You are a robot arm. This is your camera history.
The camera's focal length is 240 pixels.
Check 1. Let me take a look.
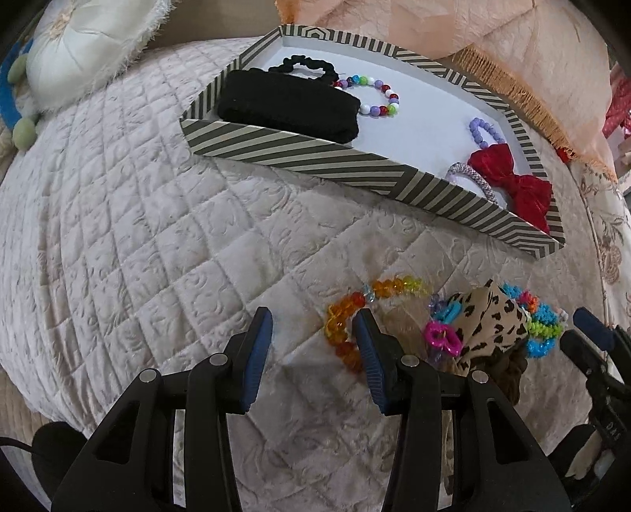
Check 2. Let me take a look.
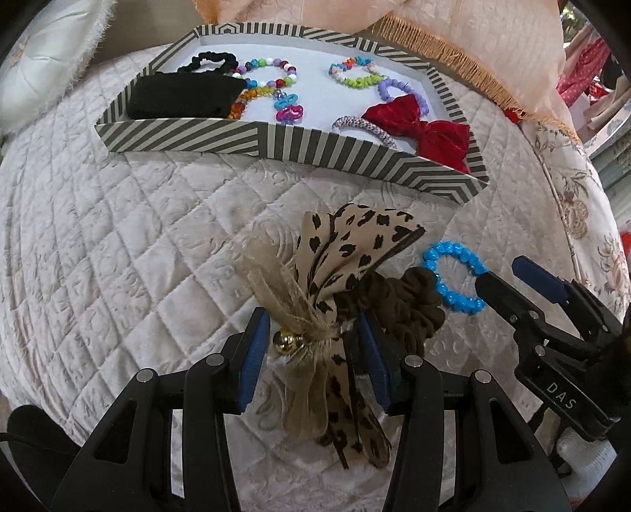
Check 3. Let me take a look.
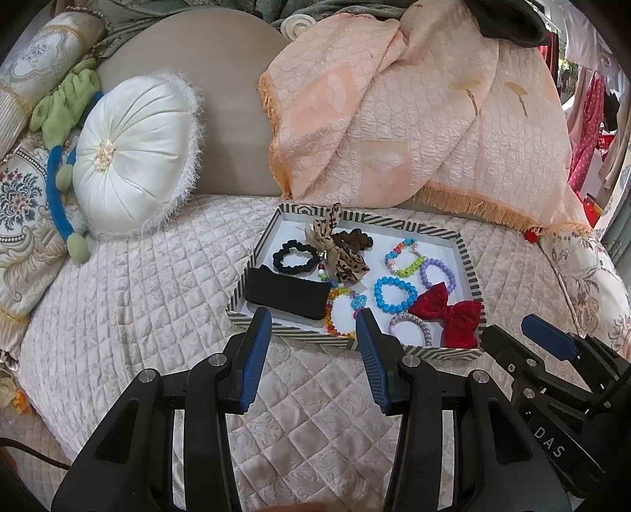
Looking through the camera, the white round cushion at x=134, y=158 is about 34 cm away.
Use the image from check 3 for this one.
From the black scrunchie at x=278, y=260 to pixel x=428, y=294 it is 22 cm.
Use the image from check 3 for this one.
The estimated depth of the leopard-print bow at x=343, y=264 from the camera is 33 cm.
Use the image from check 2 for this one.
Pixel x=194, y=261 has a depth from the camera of 13 cm.
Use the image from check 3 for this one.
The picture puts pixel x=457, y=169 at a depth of 39 cm.
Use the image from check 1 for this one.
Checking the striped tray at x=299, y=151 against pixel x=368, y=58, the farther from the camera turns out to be pixel x=368, y=58.
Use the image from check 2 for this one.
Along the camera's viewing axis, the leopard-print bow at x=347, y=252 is 11 cm out.
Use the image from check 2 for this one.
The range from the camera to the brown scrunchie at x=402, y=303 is 12 cm.
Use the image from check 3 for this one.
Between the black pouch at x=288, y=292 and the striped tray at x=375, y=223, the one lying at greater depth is the striped tray.
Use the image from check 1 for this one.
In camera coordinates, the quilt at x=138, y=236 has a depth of 13 cm.
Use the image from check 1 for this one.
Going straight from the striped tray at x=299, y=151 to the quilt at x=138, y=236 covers 12 cm.
